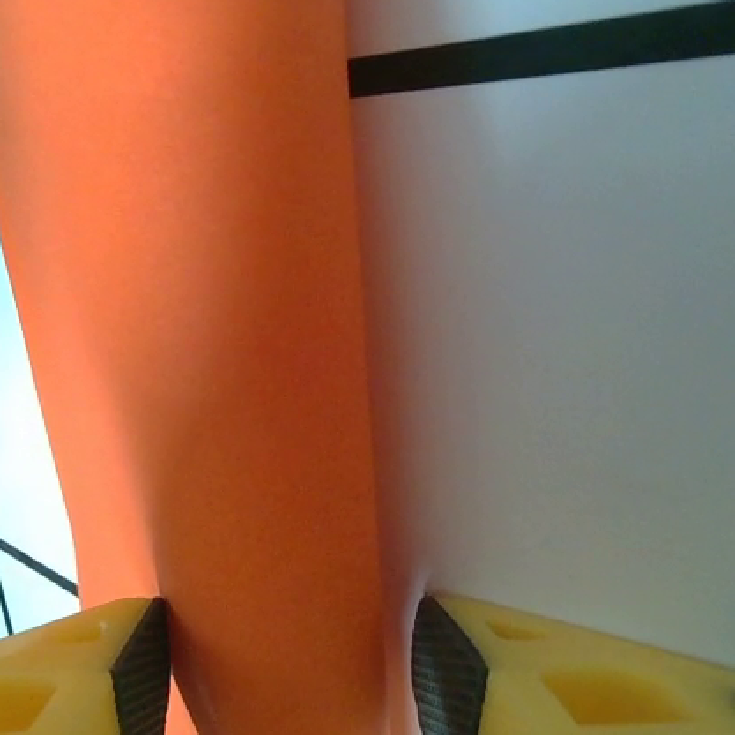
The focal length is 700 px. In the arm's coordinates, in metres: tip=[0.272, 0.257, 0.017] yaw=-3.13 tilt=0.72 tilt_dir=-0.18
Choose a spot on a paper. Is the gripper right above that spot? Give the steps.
Paper: at (180, 295)
Going straight down, the gripper lands at: (298, 629)
Gap right in the picture ≈ -0.005 m
Gap up in the picture ≈ 0.046 m
Picture right, in the arm's axes = (cos(yaw), sin(yaw)) = (cos(-3.13), sin(-3.13)) = (-1.000, -0.012)
Picture up, in the arm's axes = (-sin(yaw), cos(yaw)) = (0.012, -1.000)
Move = gap right × picture right + gap up × picture up = -0.005 × (-1.000, -0.012) + 0.046 × (0.012, -1.000) = (0.006, -0.046) m
New position = tip + move = (0.272, 0.257) + (0.006, -0.046) = (0.278, 0.211) m
Distance to move = √(0.006² + (-0.046)²) = 0.046 m
Lined up (within 0.02 m)? 0.046 ≥ 0.02, so no
